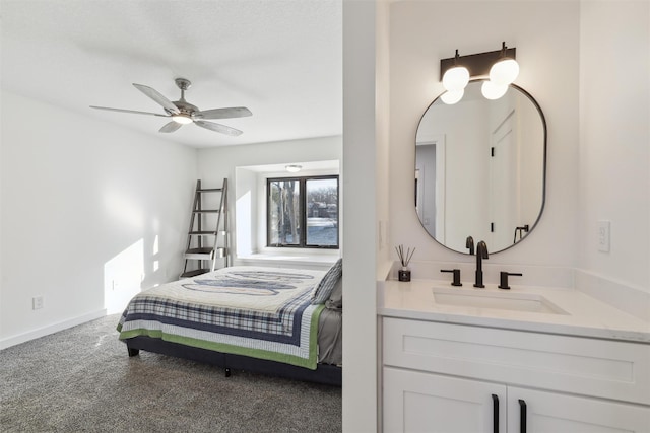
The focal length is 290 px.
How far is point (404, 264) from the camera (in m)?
1.650
